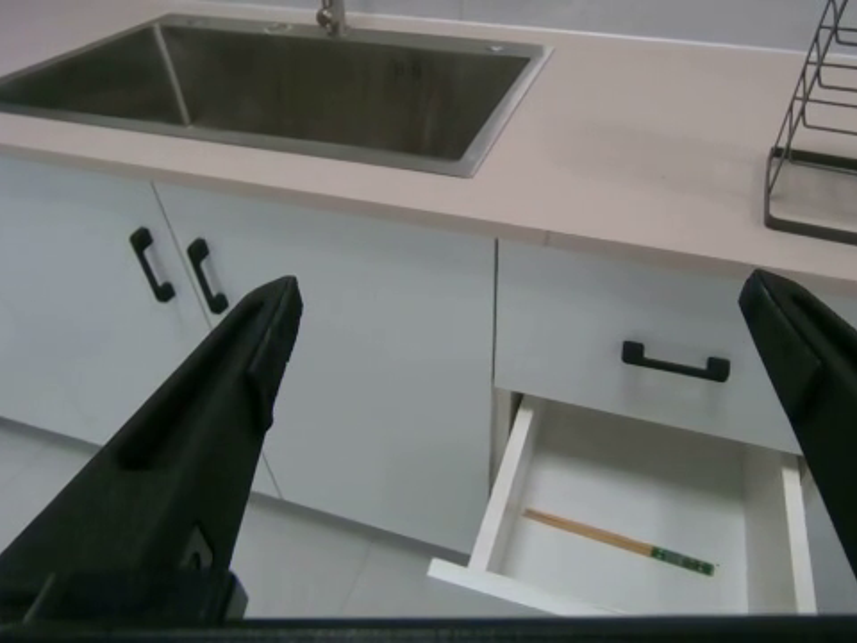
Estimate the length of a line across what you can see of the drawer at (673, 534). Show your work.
Real size ~ 32.7 cm
Edge pixels: (491, 494), (809, 564)
Size in pixels = sqrt((809 - 491)**2 + (564 - 494)**2) = 326 px
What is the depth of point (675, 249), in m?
0.497
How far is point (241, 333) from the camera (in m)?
0.109
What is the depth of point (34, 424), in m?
1.122
